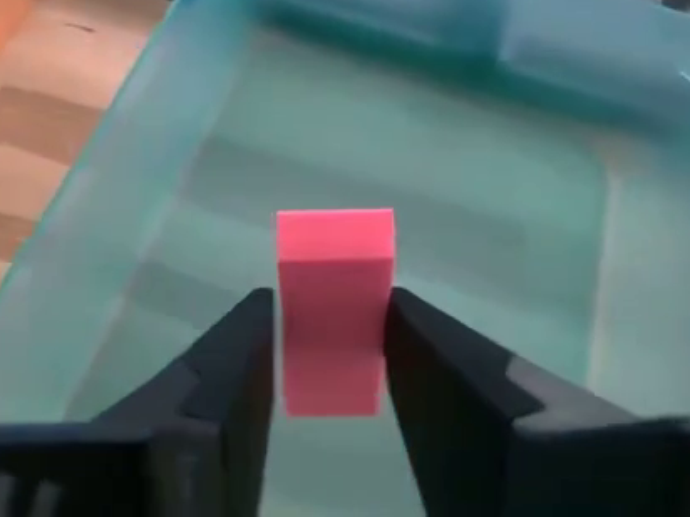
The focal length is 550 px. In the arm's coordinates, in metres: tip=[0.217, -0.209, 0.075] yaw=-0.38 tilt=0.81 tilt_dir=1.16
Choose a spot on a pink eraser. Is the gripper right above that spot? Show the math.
Pink eraser: pixel (334, 308)
Where the gripper would land: (335, 309)
Error right in the image ≈ -0.001 m
Error up in the image ≈ -0.003 m
Image right, in the arm's axes = (cos(yaw), sin(yaw)) = (cos(-0.38), sin(-0.38)) = (0.929, -0.371)
Image up, in the arm's axes = (-sin(yaw), cos(yaw)) = (0.371, 0.929)
Move = error right × image right + error up × image up = -0.001 × (0.929, -0.371) + (-0.003) × (0.371, 0.929) = (-0.002, -0.002) m
Target = tip + move = (0.217, -0.209) + (-0.002, -0.002) = (0.215, -0.211) m
Length of the move = √((-0.002)² + (-0.002)²) = 0.003 m
Lined up (within 0.02 m)? 0.003 < 0.02, so yes
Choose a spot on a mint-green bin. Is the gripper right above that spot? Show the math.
Mint-green bin: pixel (675, 250)
Where the gripper would land: (335, 309)
Error right in the image ≈ 0.141 m
Error up in the image ≈ 0.047 m
Image right, in the arm's axes = (cos(yaw), sin(yaw)) = (cos(-0.38), sin(-0.38)) = (0.929, -0.371)
Image up, in the arm's axes = (-sin(yaw), cos(yaw)) = (0.371, 0.929)
Move = error right × image right + error up × image up = 0.141 × (0.929, -0.371) + 0.047 × (0.371, 0.929) = (0.148, -0.009) m
Target = tip + move = (0.217, -0.209) + (0.148, -0.009) = (0.365, -0.218) m
Length of the move = √(0.148² + (-0.009)²) = 0.148 m
Lined up (within 0.02 m)? 0.148 ≥ 0.02, so no
